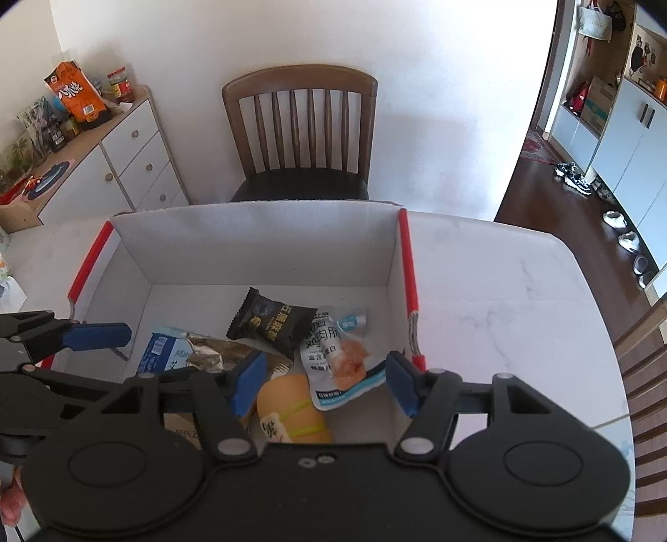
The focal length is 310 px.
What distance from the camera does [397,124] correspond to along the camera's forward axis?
901mm

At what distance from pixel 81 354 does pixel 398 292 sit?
284 millimetres

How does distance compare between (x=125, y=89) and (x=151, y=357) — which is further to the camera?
(x=125, y=89)

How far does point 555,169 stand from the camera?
1.754 metres

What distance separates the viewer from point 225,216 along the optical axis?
25.2 cm

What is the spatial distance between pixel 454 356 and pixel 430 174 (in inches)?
37.45

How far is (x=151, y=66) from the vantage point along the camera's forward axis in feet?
2.305

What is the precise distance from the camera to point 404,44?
2.208 ft

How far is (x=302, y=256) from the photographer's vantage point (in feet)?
0.946

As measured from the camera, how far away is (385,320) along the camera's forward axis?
0.980 feet

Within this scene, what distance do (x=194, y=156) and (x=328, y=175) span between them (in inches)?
20.58

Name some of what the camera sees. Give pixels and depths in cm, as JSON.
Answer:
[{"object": "counter", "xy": [500, 271], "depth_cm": 33.1}]

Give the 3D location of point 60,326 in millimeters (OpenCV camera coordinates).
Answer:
(-175, 27, 147)

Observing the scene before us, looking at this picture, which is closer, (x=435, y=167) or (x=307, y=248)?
(x=307, y=248)

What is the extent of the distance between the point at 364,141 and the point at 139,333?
83.5 cm

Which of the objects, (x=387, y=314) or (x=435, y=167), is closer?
(x=387, y=314)

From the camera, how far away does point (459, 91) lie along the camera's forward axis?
2.535ft

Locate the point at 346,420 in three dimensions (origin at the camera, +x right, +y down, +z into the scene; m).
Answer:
(0.016, 0.115, 0.246)
